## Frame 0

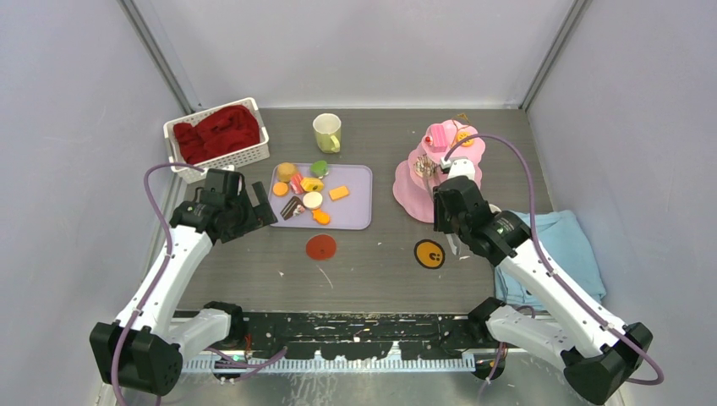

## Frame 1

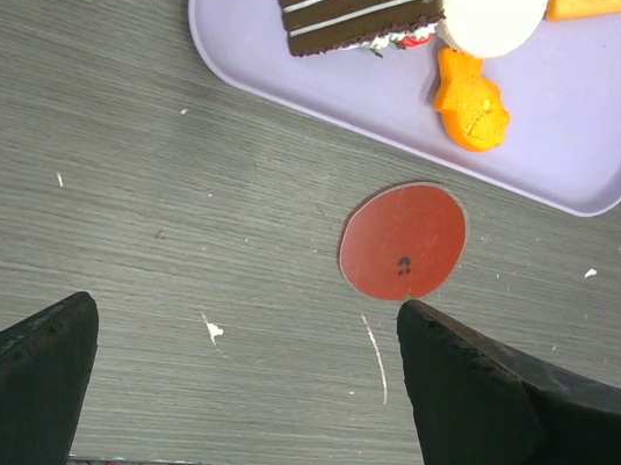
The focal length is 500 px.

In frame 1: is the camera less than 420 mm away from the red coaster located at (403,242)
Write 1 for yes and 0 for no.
1

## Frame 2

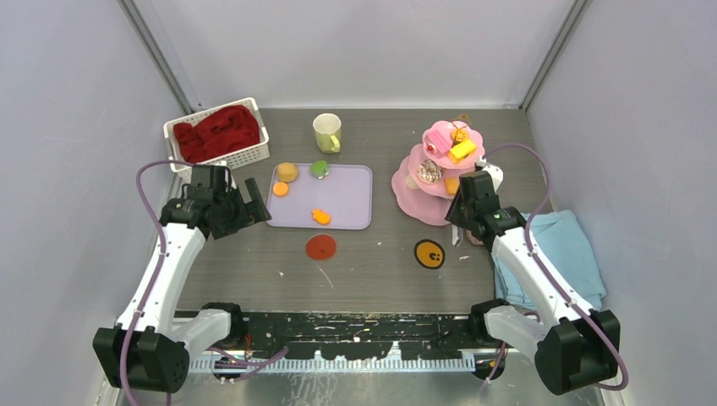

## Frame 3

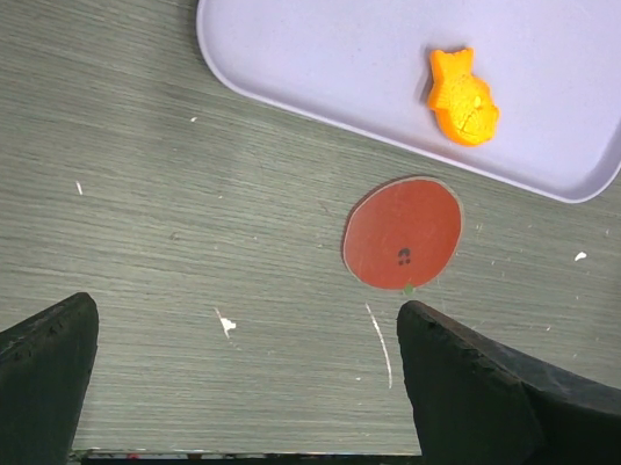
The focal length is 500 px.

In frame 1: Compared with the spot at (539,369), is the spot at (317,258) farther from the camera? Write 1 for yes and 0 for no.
1

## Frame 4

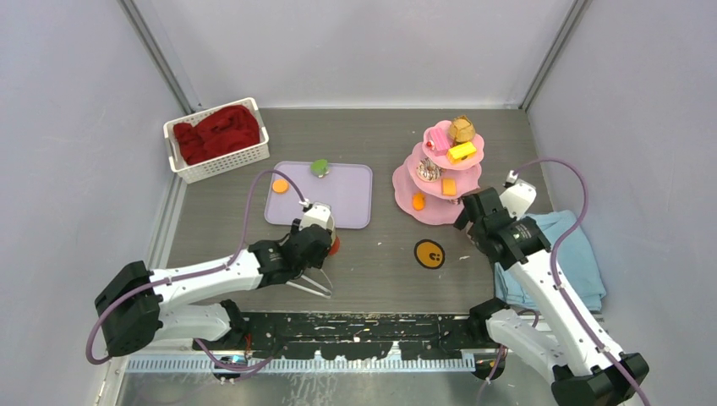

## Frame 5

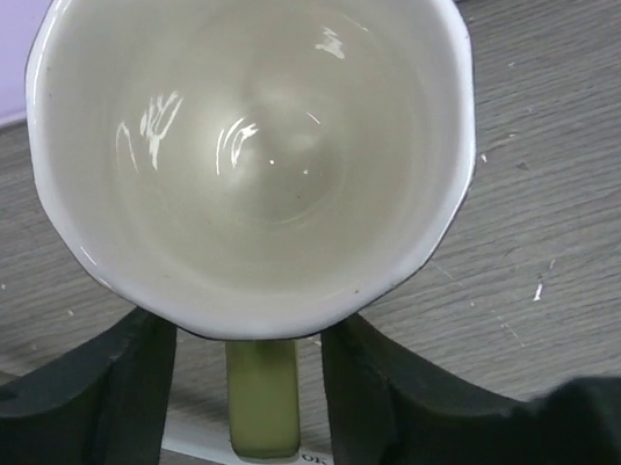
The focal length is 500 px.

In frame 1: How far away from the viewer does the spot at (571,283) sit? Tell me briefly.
Depth: 387 mm.

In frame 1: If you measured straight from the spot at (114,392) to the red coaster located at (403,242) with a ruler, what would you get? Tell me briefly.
Best guess: 197 mm.

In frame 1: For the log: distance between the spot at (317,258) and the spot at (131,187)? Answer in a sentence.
It's about 115 mm.

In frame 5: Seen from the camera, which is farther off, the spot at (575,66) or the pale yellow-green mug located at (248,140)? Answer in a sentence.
The spot at (575,66) sits farther back.

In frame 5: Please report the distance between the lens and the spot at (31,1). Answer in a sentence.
The camera is 198 mm from the spot at (31,1).

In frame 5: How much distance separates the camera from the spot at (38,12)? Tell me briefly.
Somewhere near 198 mm.

